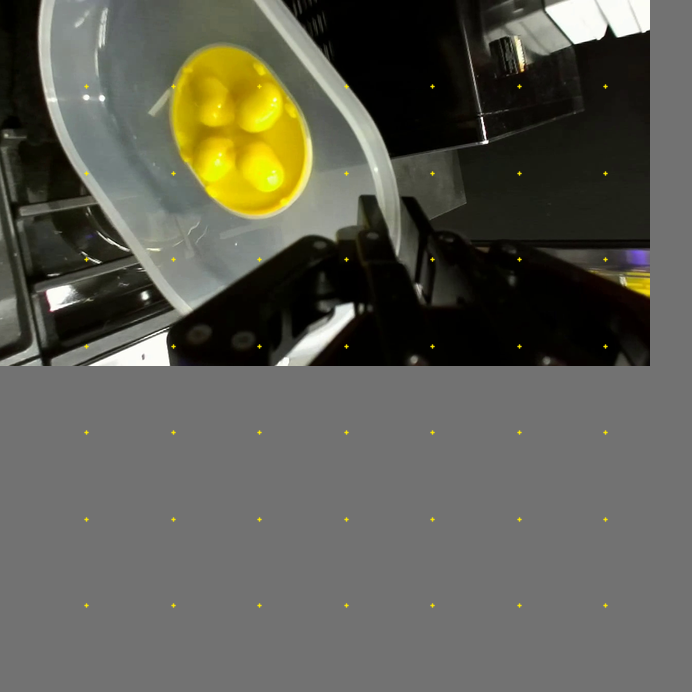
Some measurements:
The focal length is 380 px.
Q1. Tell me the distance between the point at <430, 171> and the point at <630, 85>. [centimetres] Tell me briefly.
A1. Just about 46.4 cm.

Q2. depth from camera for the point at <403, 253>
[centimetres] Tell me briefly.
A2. It's about 15.9 cm away.

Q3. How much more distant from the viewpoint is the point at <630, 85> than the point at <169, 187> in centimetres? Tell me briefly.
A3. Depth difference is 57.3 cm.

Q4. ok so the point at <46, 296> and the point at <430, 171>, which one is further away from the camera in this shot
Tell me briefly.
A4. The point at <430, 171>.

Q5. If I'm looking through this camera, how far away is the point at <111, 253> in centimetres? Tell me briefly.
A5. Looks like 34.1 cm.

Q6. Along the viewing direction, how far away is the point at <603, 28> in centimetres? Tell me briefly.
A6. That's 72.9 cm.

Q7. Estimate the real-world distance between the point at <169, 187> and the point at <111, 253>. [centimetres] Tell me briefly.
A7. Looks like 13.9 cm.

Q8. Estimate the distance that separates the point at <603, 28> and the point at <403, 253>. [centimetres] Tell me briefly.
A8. 83.0 cm

